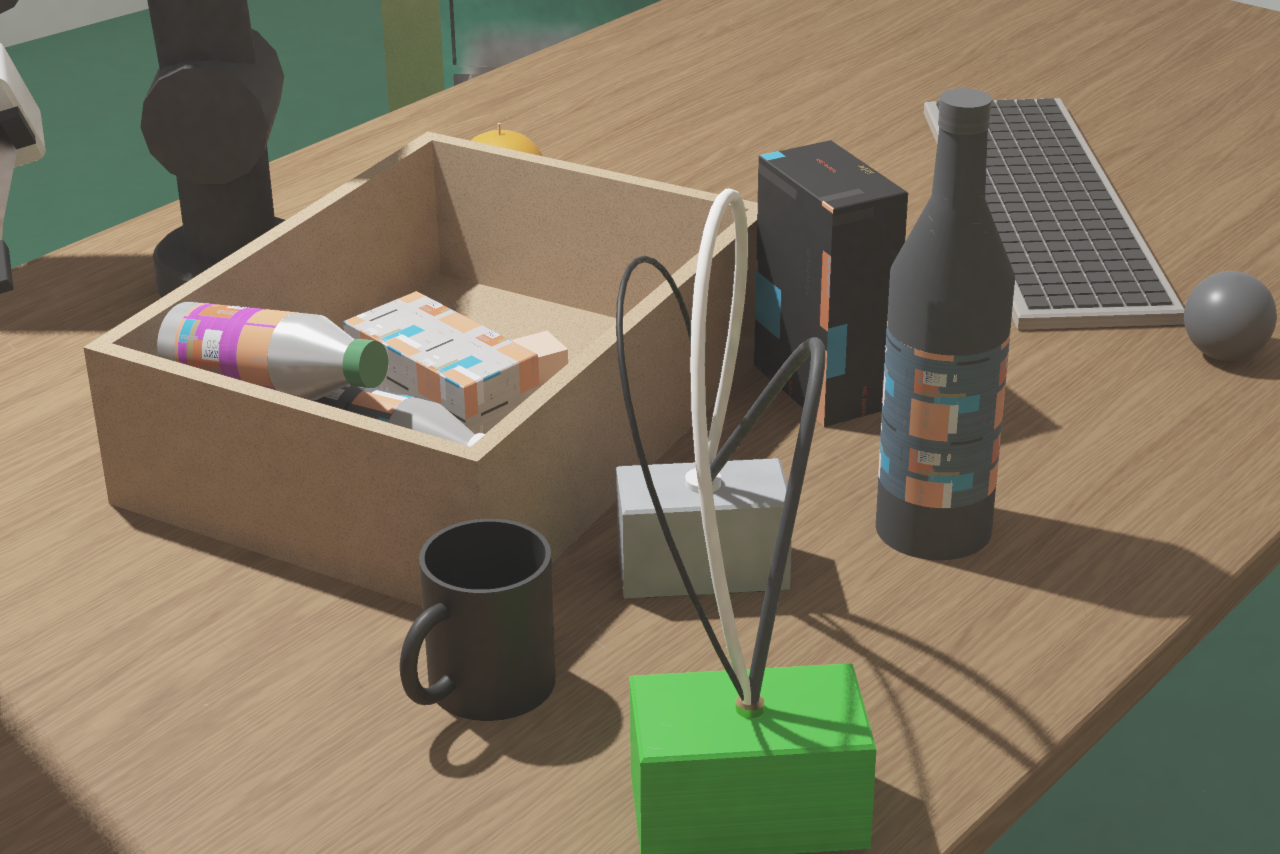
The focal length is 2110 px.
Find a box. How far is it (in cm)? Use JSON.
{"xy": [826, 272], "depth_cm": 144.2}
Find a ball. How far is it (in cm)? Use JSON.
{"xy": [1230, 316], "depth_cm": 153.7}
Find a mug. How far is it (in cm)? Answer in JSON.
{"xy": [483, 629], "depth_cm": 118.6}
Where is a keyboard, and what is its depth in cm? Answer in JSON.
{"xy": [1065, 226], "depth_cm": 174.2}
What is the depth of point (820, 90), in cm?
204.9
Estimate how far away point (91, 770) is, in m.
1.185
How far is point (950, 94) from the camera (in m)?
1.239
